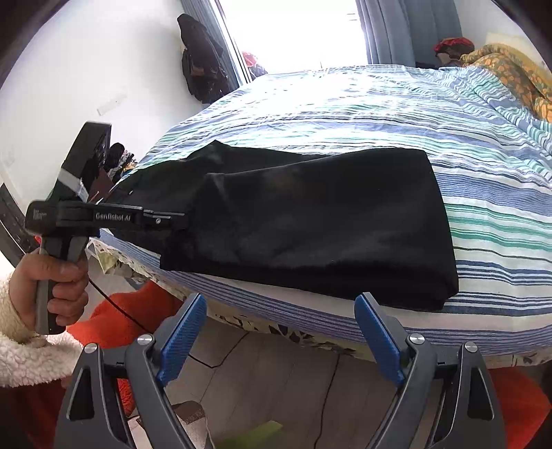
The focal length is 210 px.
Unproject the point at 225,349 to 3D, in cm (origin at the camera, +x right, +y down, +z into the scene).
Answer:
(-17.6, 36.5, 60.7)

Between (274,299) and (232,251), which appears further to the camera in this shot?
(232,251)

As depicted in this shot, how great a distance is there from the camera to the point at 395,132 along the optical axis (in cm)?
33.1

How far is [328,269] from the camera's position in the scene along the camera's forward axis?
161 millimetres

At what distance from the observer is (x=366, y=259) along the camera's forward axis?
0.500 ft

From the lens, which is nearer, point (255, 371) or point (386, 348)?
point (386, 348)

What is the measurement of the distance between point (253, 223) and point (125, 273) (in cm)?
77.3

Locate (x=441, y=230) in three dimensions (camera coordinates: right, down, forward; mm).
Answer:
(144, -6, 149)

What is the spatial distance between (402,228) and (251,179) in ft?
0.59

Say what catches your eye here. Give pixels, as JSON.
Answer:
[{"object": "orange patterned blanket", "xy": [510, 69]}, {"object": "striped bed", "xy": [483, 214]}, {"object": "black cable", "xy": [223, 361]}]

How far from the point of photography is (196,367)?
0.57 m

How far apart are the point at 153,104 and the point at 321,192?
2400 mm

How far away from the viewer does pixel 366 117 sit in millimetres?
395

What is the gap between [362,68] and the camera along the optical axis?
1.04 m

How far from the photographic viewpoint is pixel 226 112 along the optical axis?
74.9cm

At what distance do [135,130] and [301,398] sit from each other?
7.781 ft

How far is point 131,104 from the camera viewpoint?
1.41 metres

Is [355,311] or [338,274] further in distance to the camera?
[338,274]
